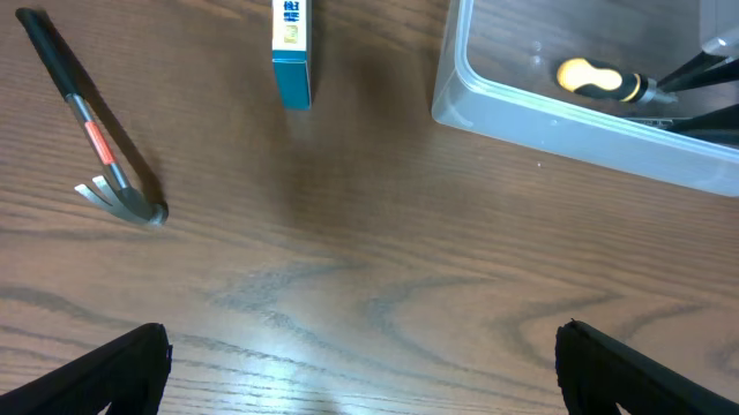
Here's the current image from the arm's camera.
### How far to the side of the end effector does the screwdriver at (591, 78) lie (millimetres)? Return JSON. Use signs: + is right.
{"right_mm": 175}

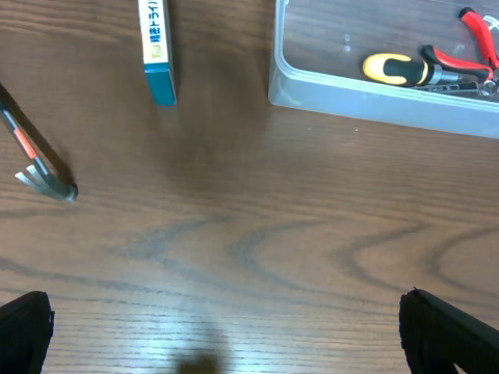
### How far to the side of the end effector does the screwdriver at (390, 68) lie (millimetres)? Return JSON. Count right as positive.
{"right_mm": 161}

